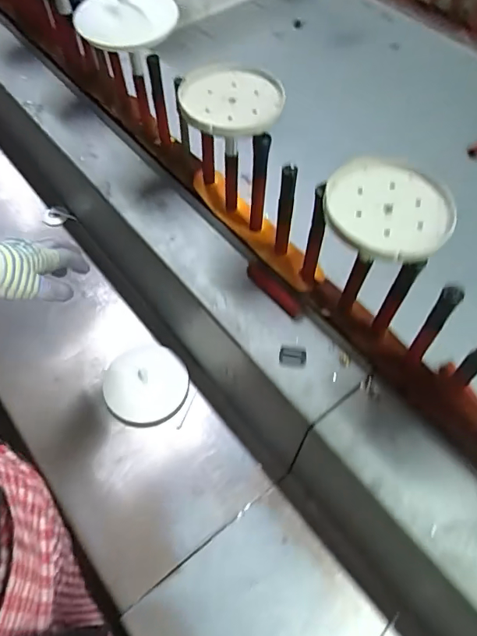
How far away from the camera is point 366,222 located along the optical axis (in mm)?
399

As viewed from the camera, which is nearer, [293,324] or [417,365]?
[417,365]

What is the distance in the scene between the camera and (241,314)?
0.570 m

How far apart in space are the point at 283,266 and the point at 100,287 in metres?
0.370

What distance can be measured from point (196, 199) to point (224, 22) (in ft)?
1.654

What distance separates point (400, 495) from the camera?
0.457m

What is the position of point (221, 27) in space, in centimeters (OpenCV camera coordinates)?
(-3.3, -56.8, 90.5)

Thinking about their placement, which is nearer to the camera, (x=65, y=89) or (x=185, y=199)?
(x=185, y=199)

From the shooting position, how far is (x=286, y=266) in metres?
0.581

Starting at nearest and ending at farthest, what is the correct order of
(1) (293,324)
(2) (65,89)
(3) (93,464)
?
1. (1) (293,324)
2. (3) (93,464)
3. (2) (65,89)

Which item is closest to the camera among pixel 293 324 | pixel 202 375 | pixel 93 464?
pixel 293 324

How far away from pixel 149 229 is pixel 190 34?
1.644 feet

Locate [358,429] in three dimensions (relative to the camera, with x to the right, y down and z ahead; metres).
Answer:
(0.128, 0.120, 0.495)

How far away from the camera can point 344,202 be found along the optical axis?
402 millimetres

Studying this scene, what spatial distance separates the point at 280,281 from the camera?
0.581m

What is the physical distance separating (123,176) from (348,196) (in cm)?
40.8

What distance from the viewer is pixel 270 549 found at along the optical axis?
59.2 centimetres

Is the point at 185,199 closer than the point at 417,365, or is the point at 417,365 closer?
the point at 417,365

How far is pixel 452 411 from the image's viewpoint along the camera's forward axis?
1.566 ft

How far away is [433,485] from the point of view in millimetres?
456

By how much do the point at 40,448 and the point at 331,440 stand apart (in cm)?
44.0

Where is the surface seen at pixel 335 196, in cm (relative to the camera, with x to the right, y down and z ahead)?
(8.5, -10.6, 40.3)

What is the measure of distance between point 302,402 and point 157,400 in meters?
0.256
